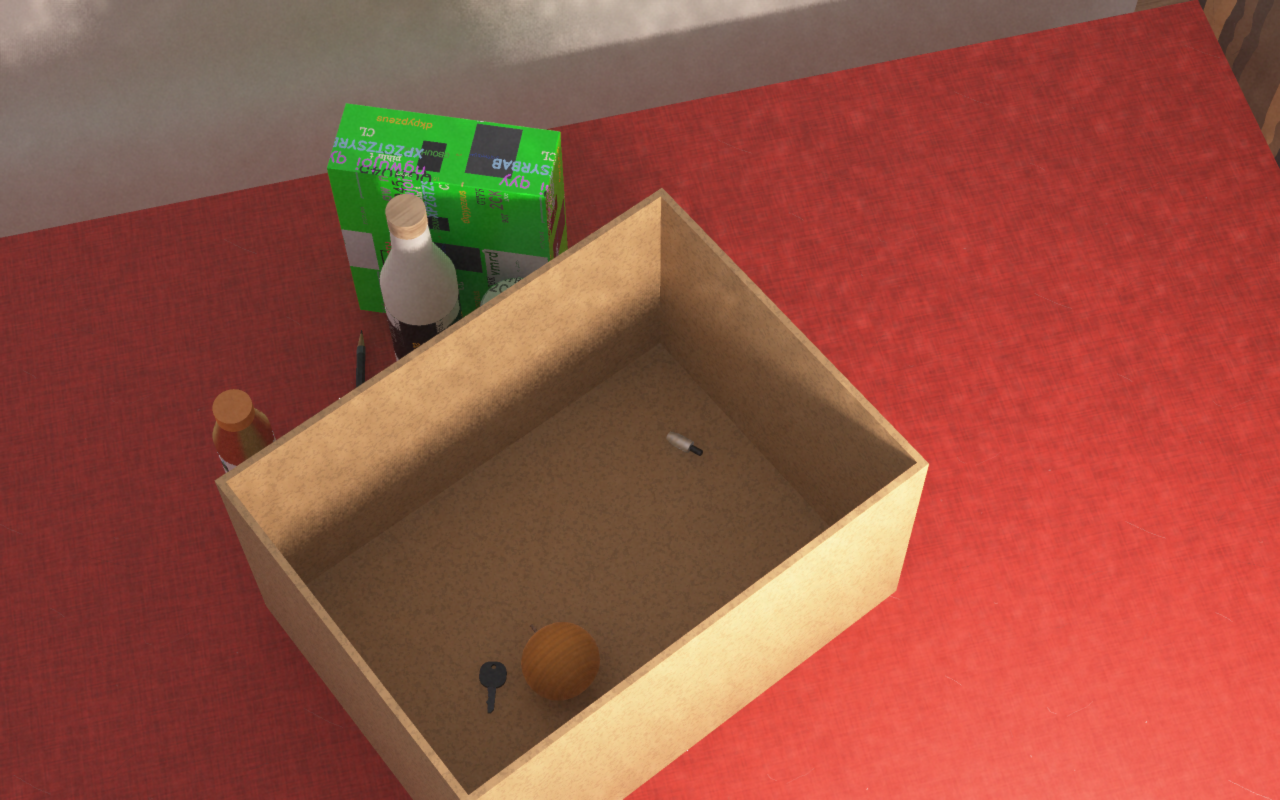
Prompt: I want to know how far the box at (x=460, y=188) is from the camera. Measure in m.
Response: 1.57

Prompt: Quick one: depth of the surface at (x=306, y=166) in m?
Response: 2.02

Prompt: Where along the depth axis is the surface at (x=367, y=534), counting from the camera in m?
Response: 1.64

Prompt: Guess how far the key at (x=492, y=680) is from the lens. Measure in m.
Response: 1.59

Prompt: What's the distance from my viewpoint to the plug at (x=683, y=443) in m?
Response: 1.68

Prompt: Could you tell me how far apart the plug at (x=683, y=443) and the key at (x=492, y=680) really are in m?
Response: 0.25

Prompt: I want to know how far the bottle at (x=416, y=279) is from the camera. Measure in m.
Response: 1.58

